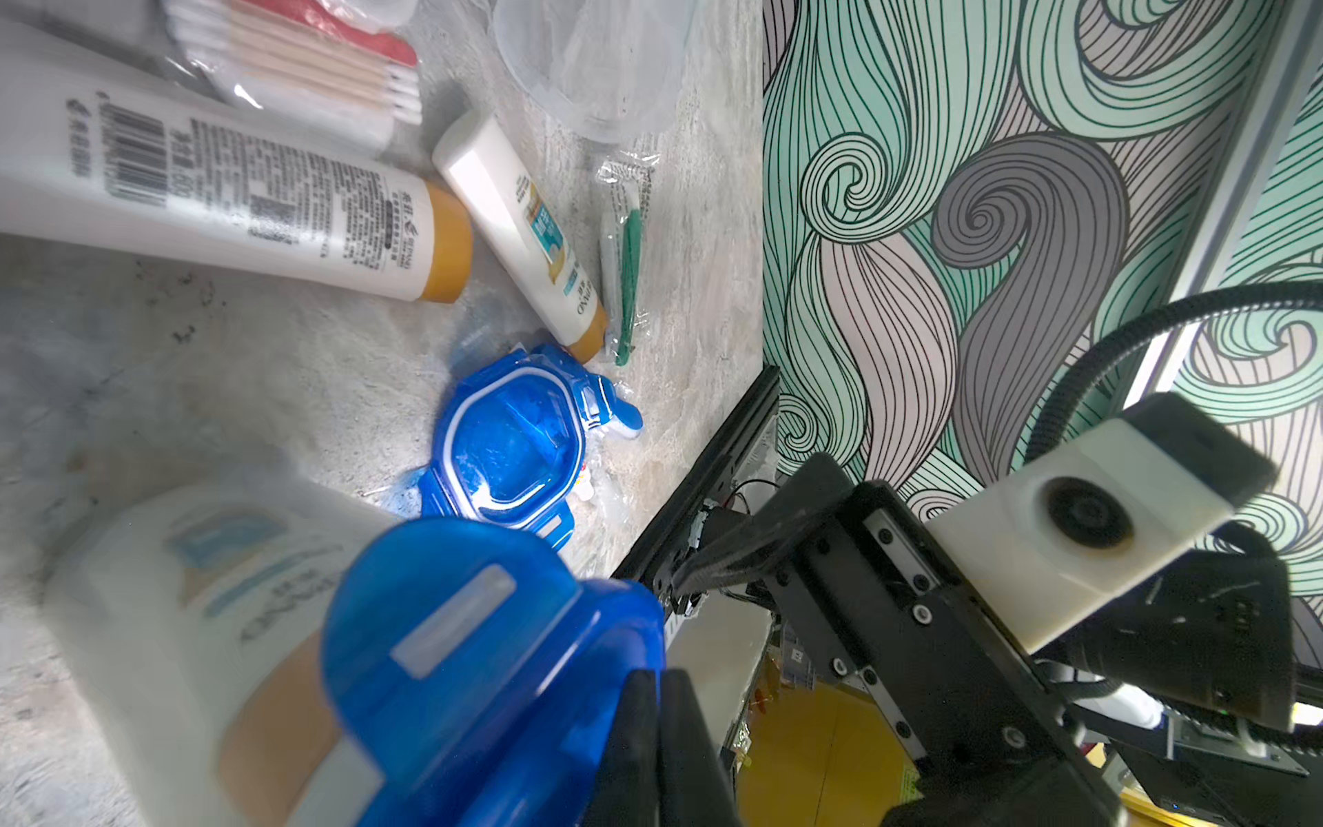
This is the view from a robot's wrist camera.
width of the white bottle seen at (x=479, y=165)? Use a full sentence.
The width of the white bottle seen at (x=479, y=165) is 31 mm.
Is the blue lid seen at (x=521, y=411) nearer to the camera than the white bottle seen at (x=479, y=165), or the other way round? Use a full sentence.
The white bottle seen at (x=479, y=165) and the blue lid seen at (x=521, y=411) differ in depth, and the closer of them is the white bottle.
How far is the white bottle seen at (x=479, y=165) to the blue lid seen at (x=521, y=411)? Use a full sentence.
The segment joining the white bottle seen at (x=479, y=165) and the blue lid seen at (x=521, y=411) has a length of 106 mm.
